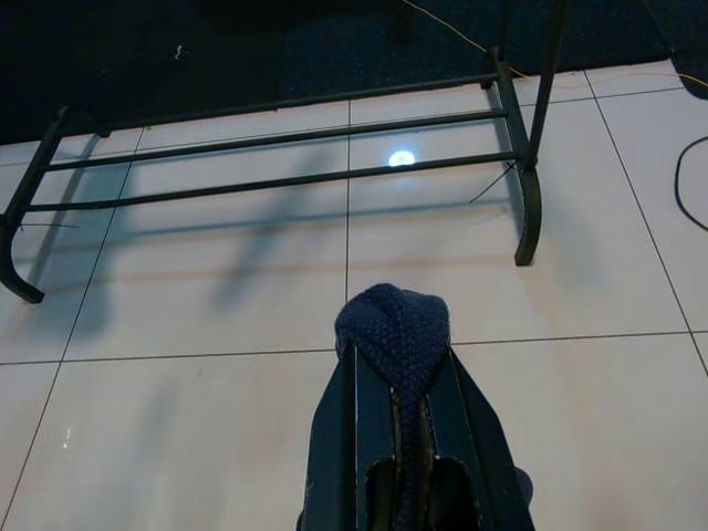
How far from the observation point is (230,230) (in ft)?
3.154

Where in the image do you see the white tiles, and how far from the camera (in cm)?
[198,422], 77.0 cm

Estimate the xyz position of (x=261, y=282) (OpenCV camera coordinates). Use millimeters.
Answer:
(-189, 45, 885)

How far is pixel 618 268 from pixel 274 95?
0.888 meters

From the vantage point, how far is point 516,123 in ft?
2.660

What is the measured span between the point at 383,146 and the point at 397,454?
996 millimetres

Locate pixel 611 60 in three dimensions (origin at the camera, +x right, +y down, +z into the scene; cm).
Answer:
(60.0, -47.2, 104.6)

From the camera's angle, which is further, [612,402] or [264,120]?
[264,120]

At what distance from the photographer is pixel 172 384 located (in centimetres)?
81.0

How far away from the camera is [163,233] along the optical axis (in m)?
0.985

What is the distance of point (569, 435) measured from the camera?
67.4 centimetres

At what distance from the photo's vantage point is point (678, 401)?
676 mm

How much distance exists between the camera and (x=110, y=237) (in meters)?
1.005

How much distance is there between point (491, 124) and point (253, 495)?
0.879 metres

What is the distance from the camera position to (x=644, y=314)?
74.8 centimetres

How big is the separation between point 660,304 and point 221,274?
807 millimetres

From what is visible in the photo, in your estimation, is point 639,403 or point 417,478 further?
point 639,403

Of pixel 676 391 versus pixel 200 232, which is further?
pixel 200 232
